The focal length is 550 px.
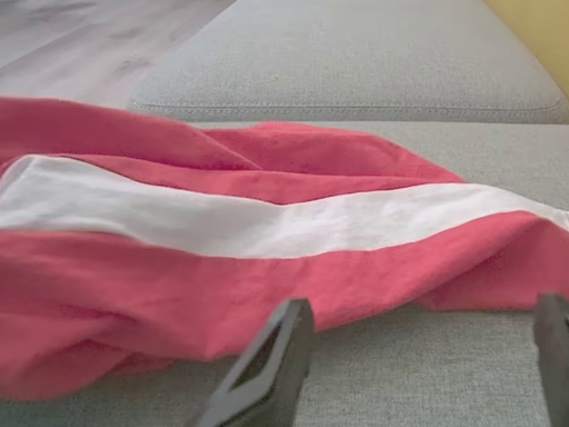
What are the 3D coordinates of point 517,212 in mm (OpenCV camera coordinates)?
(100, -1, 226)

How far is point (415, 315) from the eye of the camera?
23.8 centimetres

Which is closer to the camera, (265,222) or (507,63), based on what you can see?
(265,222)

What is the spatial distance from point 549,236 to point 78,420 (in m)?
0.201

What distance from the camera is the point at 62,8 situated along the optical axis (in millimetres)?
3174

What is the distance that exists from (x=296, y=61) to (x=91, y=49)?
1.893 metres

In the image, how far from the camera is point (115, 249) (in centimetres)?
19.5

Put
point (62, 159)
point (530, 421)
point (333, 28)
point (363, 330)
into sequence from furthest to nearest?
1. point (333, 28)
2. point (363, 330)
3. point (62, 159)
4. point (530, 421)

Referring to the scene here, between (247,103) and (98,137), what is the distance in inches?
17.43

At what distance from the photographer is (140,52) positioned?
7.621 ft

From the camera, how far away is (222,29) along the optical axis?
89.7cm

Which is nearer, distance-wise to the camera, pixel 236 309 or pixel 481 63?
pixel 236 309

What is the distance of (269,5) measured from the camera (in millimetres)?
1008

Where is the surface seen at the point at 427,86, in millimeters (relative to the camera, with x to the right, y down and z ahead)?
(169, -153, 653)

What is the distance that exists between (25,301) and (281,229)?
9.7 centimetres

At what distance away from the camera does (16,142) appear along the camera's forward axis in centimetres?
21.8

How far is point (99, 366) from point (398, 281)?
4.37 inches

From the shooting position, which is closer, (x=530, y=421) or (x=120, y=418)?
(x=530, y=421)

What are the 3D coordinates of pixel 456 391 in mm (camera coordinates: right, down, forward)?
(66, 70, 202)

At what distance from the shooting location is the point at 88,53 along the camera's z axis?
234.2 centimetres

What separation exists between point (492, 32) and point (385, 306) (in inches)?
30.84

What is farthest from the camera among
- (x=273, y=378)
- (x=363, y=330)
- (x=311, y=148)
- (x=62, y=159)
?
(x=311, y=148)

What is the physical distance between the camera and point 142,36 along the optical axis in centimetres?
256.0
